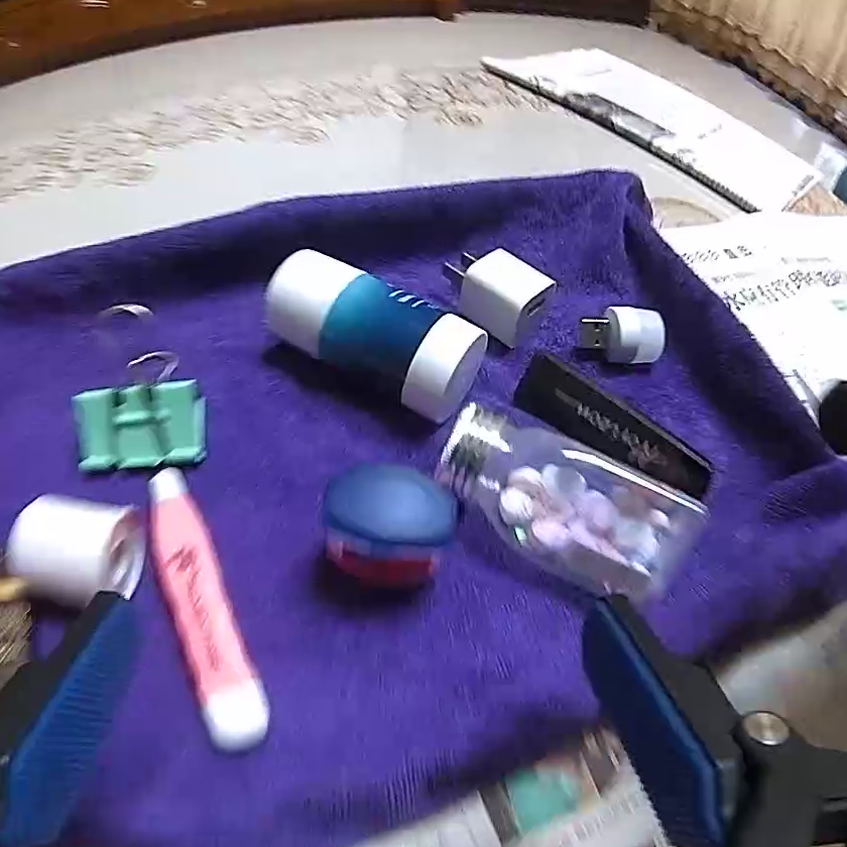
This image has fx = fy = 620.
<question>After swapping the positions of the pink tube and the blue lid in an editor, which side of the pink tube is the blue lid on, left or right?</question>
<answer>Left.</answer>
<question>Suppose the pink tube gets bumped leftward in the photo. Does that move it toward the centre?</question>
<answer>No.</answer>
